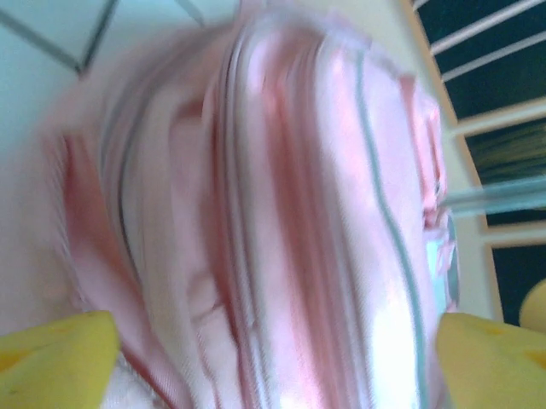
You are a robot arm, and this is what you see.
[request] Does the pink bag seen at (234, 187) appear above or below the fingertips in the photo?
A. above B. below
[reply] A.
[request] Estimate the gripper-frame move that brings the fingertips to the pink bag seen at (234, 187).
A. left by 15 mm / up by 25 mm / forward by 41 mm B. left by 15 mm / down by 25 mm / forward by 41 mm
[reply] A.
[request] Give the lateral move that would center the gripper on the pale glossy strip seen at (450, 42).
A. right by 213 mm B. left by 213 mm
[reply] A.
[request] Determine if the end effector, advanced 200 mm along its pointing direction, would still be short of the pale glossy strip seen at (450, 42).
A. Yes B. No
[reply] A.
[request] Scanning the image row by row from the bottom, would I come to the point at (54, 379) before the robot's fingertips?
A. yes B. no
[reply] A.
